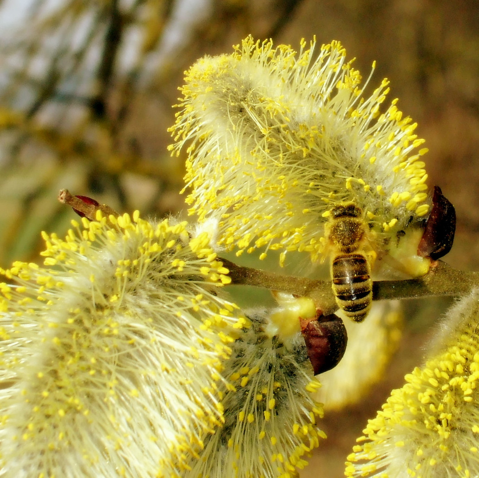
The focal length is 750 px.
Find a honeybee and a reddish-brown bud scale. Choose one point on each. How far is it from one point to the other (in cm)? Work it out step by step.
Honeybee: pixel (349, 261), depth ≈ 8.0 cm
Reddish-brown bud scale: pixel (438, 228), depth ≈ 8.4 cm
Difference in the image plane ≈ 1.1 cm
Depth difference = 8.4 − 8.0 = 0.4 cm
Total distance = √(difference in the image plane² + depth difference²) = √(1.1² + 0.4²) = 1.2 cm
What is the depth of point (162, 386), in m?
0.075
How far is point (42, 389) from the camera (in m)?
0.072
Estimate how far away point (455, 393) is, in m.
0.080
